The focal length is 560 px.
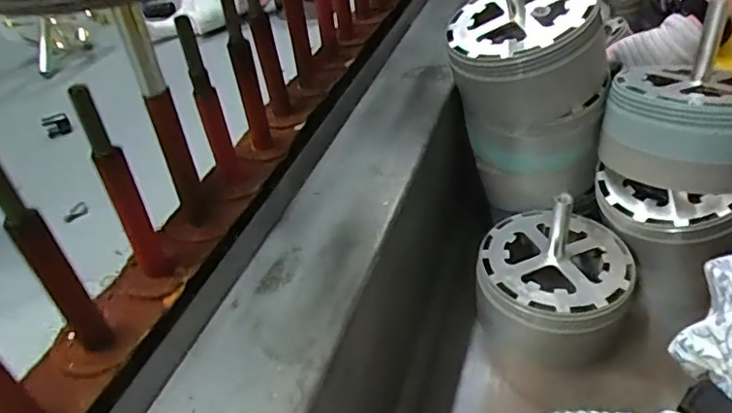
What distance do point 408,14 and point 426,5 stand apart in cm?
4.4

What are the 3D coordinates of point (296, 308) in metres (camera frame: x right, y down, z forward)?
(-0.043, 0.063, 0.344)

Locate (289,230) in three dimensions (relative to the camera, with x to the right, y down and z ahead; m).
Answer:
(-0.056, 0.017, 0.411)

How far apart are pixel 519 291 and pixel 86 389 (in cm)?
33.1

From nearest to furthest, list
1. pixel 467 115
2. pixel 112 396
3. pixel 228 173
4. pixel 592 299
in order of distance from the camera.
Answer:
pixel 112 396, pixel 228 173, pixel 592 299, pixel 467 115

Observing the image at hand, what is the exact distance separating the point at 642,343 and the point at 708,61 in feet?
0.833

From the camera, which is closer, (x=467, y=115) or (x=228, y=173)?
(x=228, y=173)

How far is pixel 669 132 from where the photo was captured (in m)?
0.443

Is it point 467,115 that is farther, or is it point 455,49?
point 467,115

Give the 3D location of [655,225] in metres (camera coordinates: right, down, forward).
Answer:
(0.248, 0.016, 0.478)

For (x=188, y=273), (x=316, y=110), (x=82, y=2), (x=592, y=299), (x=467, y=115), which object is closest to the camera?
(x=82, y=2)

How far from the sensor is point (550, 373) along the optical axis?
0.496 metres

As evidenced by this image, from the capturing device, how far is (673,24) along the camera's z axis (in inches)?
23.51

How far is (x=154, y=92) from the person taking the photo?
1.061ft

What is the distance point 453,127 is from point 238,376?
0.322m

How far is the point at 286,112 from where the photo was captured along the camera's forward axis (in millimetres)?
496

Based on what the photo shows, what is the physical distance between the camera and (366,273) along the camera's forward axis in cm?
36.5

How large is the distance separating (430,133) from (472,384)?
0.224 meters

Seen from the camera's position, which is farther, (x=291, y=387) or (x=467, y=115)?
(x=467, y=115)

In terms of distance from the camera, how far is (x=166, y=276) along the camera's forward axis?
34.8 centimetres

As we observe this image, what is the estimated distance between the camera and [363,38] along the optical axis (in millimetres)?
607

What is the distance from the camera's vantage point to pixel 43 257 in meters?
0.274

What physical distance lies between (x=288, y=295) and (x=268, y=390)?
6.8 cm
